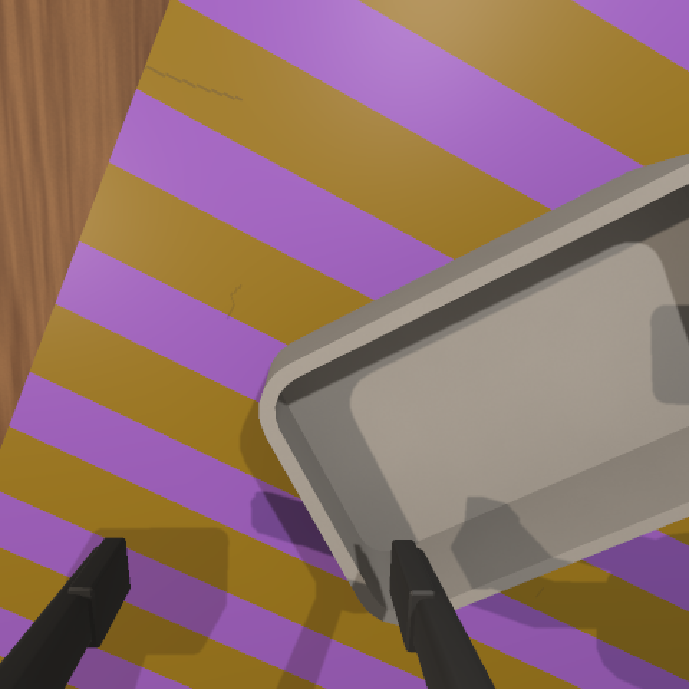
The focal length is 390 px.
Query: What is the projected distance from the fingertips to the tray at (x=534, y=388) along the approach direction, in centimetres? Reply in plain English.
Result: Projected onto the approach axis, the distance from the fingertips to the tray at (x=534, y=388) comes to 3.3 centimetres.
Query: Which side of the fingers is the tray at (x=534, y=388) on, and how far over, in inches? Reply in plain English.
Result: Compared with the fingertips, the tray at (x=534, y=388) sits off to the side by 3.2 inches to the right.
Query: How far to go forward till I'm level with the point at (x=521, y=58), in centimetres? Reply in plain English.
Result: Counting only the direction the gripper points, the point at (x=521, y=58) is ahead of the jaw tips by 3.6 centimetres.
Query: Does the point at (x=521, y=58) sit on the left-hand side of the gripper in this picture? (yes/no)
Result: No.
